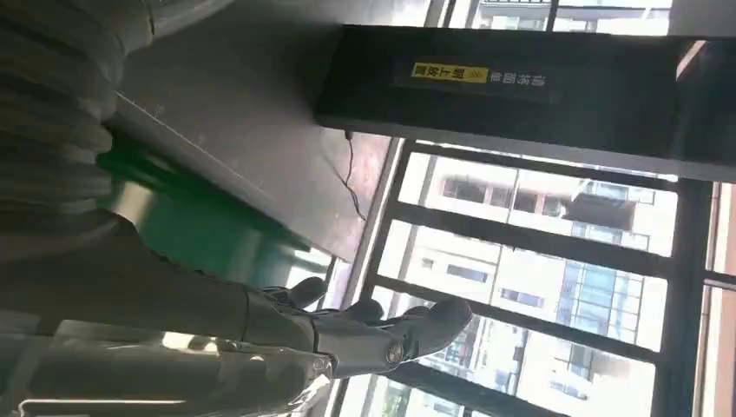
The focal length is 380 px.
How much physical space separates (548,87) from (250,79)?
1.048 feet

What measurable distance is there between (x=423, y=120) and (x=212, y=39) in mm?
245

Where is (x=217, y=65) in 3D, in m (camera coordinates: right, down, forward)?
(-0.129, -0.125, 0.319)

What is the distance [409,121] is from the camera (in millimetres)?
458

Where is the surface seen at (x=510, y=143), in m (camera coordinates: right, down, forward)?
(0.161, -0.076, 0.424)

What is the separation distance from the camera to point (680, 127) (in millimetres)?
365

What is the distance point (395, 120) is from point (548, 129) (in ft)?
0.572

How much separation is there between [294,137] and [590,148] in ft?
1.108

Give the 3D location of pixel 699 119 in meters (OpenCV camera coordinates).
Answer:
(0.322, -0.089, 0.362)

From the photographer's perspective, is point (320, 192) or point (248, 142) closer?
point (248, 142)

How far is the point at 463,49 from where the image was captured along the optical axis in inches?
18.01

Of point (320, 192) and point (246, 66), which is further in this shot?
point (320, 192)

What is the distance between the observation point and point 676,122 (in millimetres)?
368

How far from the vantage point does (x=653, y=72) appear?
38.4 centimetres

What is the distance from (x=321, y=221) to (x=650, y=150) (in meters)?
0.456

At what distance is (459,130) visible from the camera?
0.435m

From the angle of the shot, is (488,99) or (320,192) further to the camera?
(320,192)

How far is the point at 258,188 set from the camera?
42.7 centimetres

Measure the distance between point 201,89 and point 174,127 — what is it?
4.2cm

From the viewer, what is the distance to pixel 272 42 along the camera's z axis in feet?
1.259

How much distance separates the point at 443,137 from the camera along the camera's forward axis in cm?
45.5
